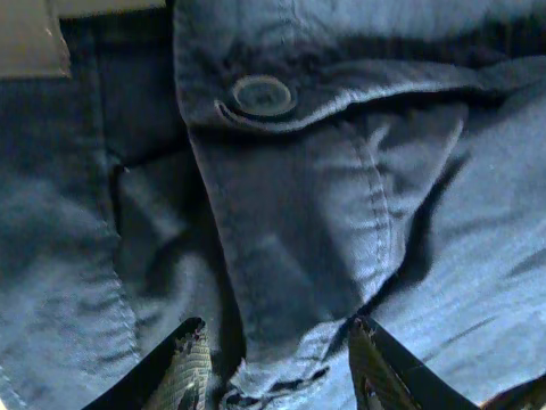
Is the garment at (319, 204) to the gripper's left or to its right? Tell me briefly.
Right, that's it.

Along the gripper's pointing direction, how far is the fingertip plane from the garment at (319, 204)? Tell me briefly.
Looks like 0.7 inches.

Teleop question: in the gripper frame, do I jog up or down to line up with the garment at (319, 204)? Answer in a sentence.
Shift up.

